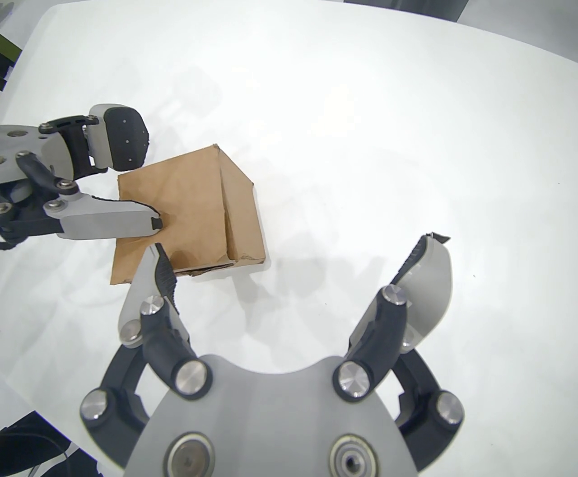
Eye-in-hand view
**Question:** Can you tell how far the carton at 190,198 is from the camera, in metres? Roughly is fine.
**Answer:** 0.14 metres

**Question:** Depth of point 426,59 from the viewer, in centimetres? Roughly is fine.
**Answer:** 21 centimetres

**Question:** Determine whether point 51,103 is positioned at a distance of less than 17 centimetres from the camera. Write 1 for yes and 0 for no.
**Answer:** 0

